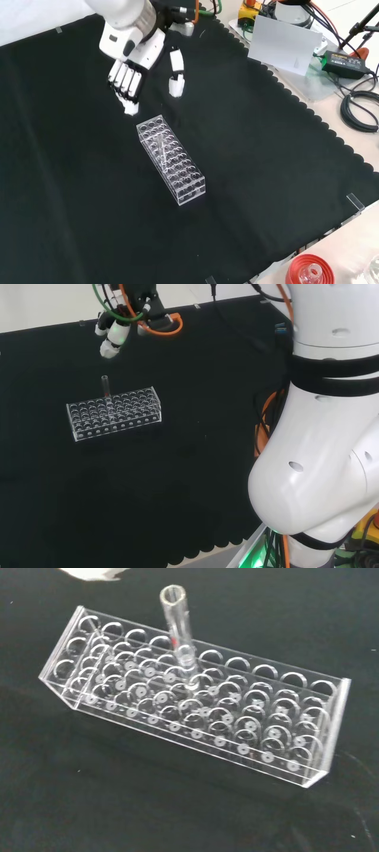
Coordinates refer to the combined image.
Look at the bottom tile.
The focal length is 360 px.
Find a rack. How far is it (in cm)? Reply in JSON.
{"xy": [196, 710], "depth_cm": 36.7}
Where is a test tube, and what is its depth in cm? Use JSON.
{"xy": [177, 633], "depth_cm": 27.0}
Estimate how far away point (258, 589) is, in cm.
42.1
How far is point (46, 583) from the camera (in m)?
0.447
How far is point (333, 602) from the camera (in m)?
0.406
